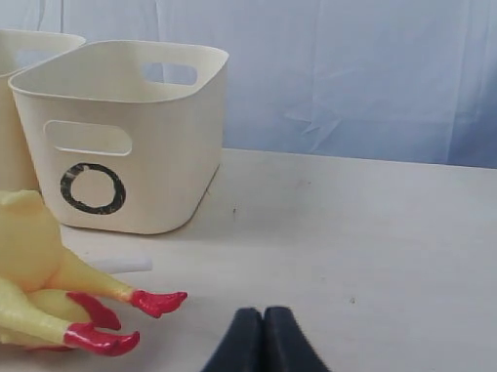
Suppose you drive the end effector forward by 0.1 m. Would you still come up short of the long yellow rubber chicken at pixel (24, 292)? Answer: yes
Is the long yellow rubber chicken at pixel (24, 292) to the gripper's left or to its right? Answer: left
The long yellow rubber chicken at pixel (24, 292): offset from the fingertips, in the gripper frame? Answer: left by 0.157 m, down by 0.090 m, forward by 0.186 m
